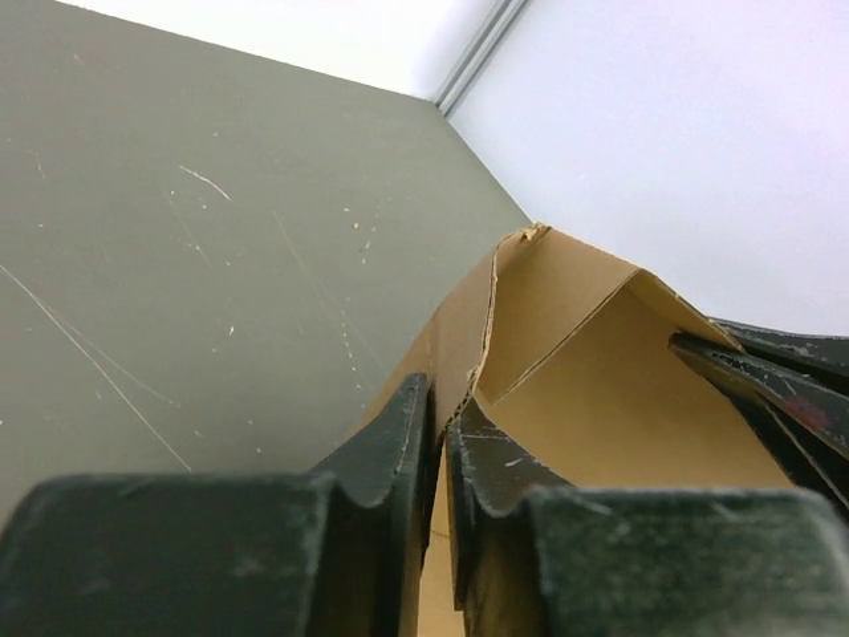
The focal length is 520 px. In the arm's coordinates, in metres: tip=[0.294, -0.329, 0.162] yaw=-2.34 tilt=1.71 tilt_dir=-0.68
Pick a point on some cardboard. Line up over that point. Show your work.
Cardboard: pixel (555, 331)
Where the gripper would land: (251, 573)
Error right in the image: about 0.031 m
Error up in the image: about 0.024 m
Image right, in the arm's axes = (cos(yaw), sin(yaw)) = (cos(-2.34), sin(-2.34)) = (-0.696, -0.718)
Image up, in the arm's axes = (-sin(yaw), cos(yaw)) = (0.718, -0.696)
Move = error right * image right + error up * image up = 0.031 * (-0.696, -0.718) + 0.024 * (0.718, -0.696) = (-0.004, -0.039) m
Goal = tip + move = (0.294, -0.329) + (-0.004, -0.039) = (0.290, -0.368) m
Length of the move = sqrt((-0.004)^2 + (-0.039)^2) = 0.039 m
Lined up to begin with (within 0.02 m)? 0.039 >= 0.02, so no
